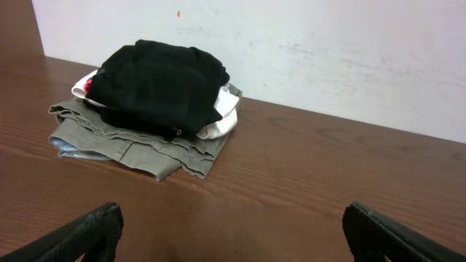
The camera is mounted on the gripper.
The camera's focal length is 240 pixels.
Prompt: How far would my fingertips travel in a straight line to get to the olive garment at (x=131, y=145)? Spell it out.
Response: eleven inches

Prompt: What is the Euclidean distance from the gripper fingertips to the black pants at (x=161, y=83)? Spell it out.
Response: ten inches

